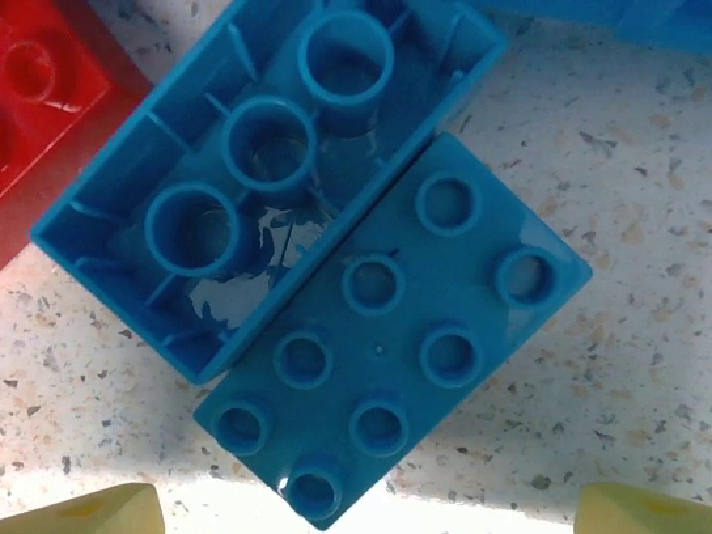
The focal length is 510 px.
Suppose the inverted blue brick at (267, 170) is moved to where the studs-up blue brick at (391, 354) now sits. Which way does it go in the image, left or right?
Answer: right
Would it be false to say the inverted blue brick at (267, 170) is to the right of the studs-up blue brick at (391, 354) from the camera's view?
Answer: yes
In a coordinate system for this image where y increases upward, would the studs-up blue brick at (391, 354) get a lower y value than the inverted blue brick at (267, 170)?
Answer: yes
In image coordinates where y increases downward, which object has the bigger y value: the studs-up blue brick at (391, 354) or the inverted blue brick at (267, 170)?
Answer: the studs-up blue brick
